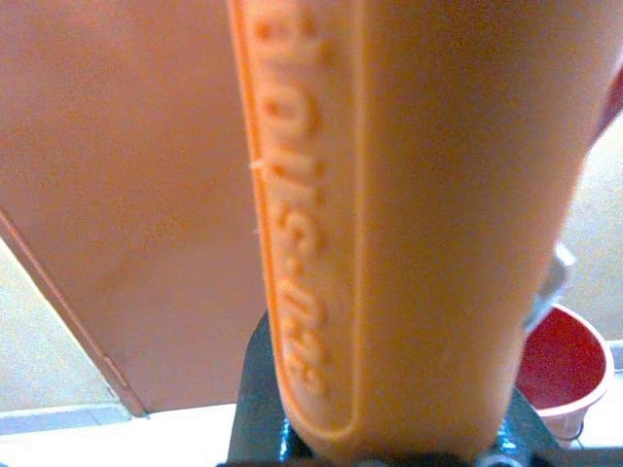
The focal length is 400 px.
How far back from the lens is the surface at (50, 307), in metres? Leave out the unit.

0.891

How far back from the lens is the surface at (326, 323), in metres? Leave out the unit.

0.063

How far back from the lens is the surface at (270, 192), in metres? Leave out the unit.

0.060

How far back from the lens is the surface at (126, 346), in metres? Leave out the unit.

0.941

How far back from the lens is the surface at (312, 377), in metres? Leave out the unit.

0.068

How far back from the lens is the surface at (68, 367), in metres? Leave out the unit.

0.989

